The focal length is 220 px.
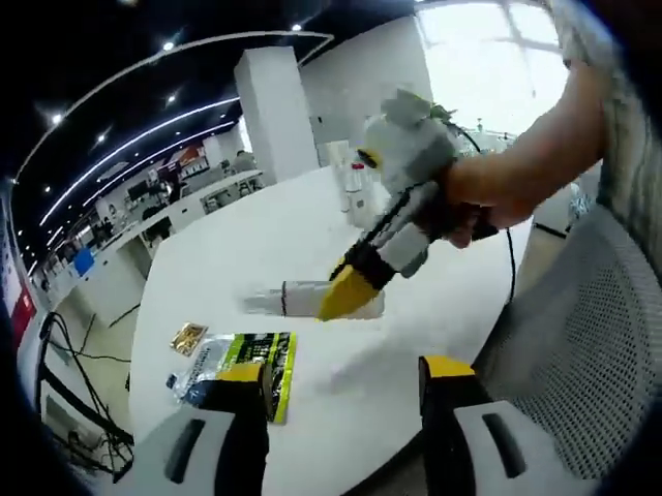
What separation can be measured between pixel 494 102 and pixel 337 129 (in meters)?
2.31

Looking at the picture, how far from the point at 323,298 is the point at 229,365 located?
160mm

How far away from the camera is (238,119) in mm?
4356

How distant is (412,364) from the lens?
0.18 metres

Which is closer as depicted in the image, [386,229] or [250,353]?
[386,229]

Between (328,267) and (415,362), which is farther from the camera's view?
(328,267)

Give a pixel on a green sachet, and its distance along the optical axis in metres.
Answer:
(260, 355), 0.219 metres

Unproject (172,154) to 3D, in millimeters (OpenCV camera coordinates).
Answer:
(-4382, -2759, 3898)

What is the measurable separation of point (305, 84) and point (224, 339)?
406.4 cm

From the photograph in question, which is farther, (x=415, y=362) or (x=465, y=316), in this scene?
(x=465, y=316)

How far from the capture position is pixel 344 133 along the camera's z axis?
2908 mm

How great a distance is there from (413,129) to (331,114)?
11.452ft

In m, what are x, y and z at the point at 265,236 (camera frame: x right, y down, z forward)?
(-0.182, -0.059, 0.503)

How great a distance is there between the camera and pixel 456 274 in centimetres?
27.5

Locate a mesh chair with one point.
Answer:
(579, 341)

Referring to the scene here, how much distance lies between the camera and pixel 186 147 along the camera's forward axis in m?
4.02

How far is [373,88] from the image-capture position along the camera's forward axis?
2.15m

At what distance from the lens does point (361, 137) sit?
9.039 feet

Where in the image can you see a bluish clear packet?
[194,374]

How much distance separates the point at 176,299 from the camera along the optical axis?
34.5cm

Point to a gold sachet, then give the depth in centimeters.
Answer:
(188, 335), 25.9 centimeters

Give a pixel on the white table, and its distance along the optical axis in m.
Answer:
(434, 302), 0.245 m
